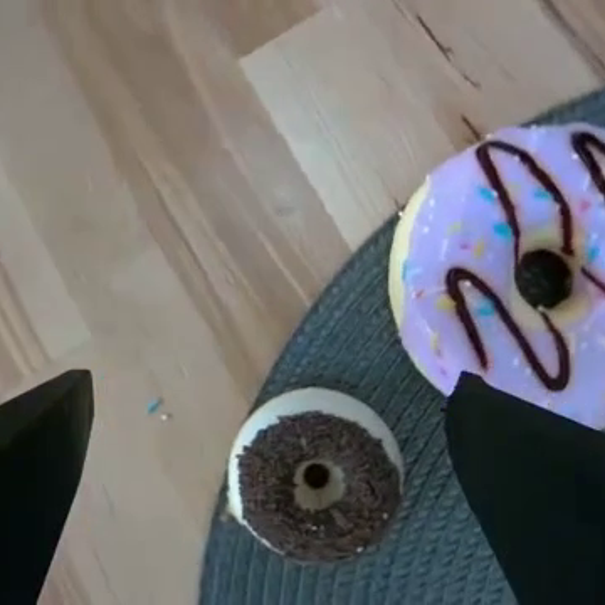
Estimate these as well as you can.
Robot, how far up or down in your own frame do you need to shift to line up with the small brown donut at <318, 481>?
down: 4.2 centimetres
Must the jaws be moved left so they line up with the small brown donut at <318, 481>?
no
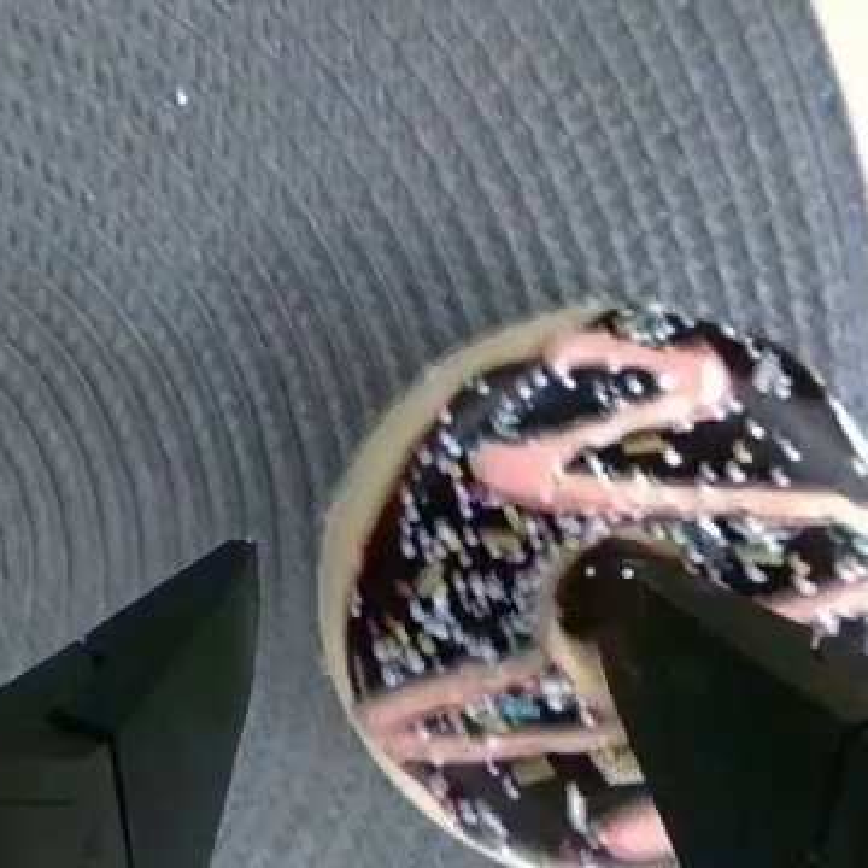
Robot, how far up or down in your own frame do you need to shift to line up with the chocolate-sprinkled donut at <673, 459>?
up: 1.9 centimetres
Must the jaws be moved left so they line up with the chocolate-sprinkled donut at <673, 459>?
no
